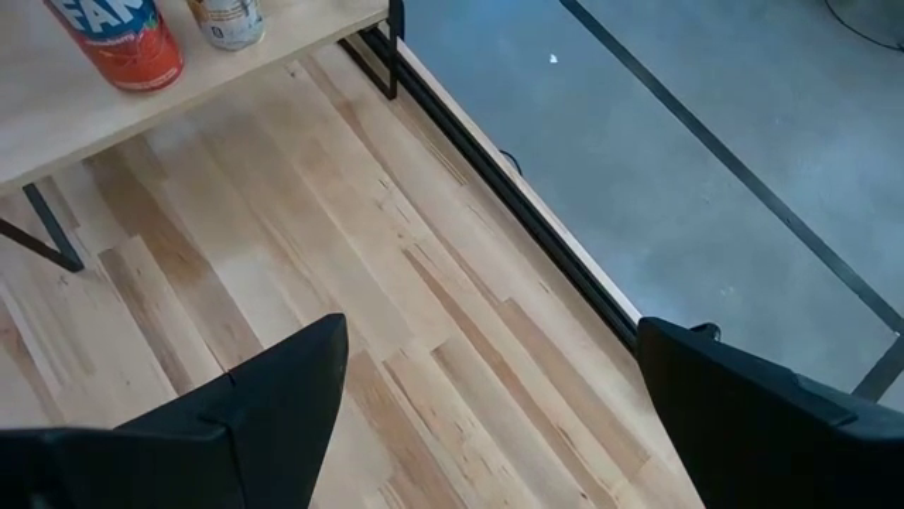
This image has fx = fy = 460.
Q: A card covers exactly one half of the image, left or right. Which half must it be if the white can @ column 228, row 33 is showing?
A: right
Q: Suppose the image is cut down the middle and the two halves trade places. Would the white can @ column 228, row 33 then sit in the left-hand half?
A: no
